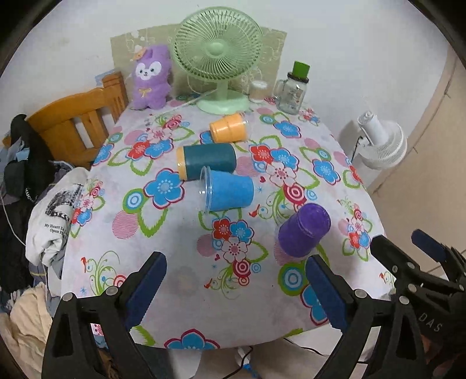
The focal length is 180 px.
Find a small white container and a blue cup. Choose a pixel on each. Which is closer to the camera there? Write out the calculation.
Small white container: at (257, 92), depth ≈ 52.4 cm
Blue cup: at (229, 192), depth ≈ 27.2 cm
Depths: 27.2 < 52.4
Closer to the camera: blue cup
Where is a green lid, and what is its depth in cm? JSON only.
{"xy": [301, 70], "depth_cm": 40.9}
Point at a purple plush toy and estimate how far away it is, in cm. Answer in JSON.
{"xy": [151, 79], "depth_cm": 40.9}
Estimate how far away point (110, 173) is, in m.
0.34
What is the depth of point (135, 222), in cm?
28.5
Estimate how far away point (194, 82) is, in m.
0.53
